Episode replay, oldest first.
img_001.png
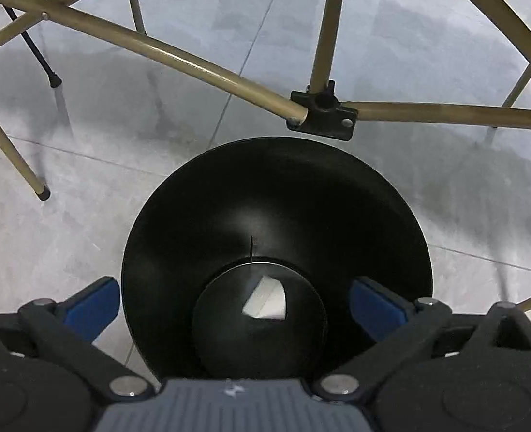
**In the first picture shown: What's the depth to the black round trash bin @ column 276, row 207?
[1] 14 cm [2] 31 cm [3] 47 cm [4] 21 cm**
2

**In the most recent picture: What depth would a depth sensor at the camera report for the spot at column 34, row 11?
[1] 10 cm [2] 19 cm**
2

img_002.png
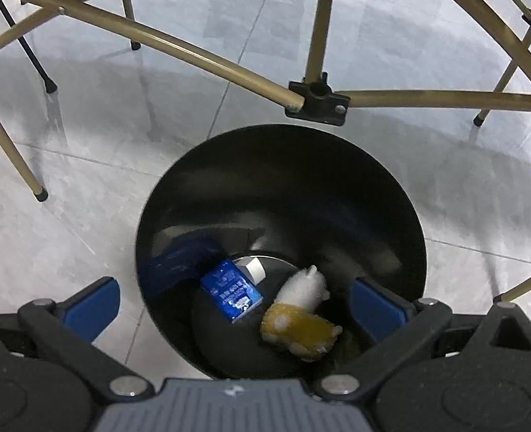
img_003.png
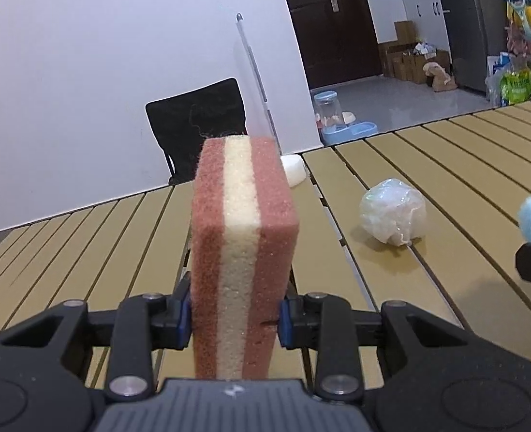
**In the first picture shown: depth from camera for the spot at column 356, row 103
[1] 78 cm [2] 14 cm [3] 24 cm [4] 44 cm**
3

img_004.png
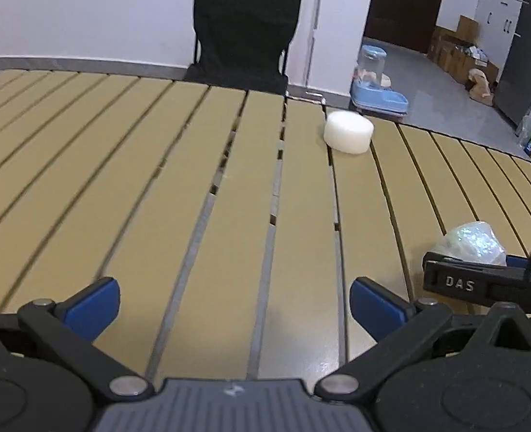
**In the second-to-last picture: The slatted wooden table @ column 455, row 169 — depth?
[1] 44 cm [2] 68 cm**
1

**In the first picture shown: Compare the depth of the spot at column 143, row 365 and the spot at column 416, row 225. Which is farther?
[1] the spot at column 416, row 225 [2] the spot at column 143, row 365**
2

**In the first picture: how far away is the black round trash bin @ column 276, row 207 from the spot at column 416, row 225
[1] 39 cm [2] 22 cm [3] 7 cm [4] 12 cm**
4

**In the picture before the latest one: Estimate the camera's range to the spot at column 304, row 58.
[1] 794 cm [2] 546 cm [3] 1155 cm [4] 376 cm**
4

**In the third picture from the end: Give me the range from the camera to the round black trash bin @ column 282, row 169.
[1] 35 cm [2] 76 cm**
1

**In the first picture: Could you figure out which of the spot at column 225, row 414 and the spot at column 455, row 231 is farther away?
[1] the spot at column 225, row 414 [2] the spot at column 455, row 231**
2

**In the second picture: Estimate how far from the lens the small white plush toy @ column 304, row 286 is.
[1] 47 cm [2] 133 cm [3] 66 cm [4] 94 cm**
1

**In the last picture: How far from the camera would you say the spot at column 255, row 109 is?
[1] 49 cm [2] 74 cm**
1

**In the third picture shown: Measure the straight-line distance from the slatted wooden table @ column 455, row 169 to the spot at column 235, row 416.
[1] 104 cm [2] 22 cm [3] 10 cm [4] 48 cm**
4

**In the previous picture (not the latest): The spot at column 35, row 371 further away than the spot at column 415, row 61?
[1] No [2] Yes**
1

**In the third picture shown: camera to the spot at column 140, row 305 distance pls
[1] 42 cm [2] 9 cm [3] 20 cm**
2

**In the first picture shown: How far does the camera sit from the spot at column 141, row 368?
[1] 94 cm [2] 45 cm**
2

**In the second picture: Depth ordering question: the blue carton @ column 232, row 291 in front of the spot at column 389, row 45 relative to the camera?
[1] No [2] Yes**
2

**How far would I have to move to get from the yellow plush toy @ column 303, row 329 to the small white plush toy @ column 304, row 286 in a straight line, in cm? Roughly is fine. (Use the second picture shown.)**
6 cm

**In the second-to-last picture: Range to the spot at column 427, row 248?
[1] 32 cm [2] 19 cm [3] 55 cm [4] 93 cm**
1

